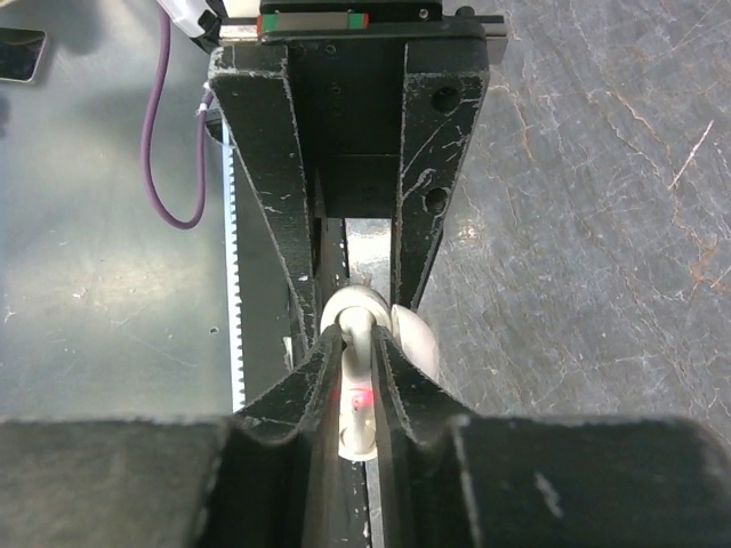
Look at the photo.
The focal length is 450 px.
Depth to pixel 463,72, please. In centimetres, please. 11.0 centimetres
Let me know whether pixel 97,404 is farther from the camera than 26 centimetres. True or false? true
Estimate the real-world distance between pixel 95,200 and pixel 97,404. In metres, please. 0.234 metres
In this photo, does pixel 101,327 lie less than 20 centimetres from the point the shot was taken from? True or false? false
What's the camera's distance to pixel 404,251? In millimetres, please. 149 millimetres
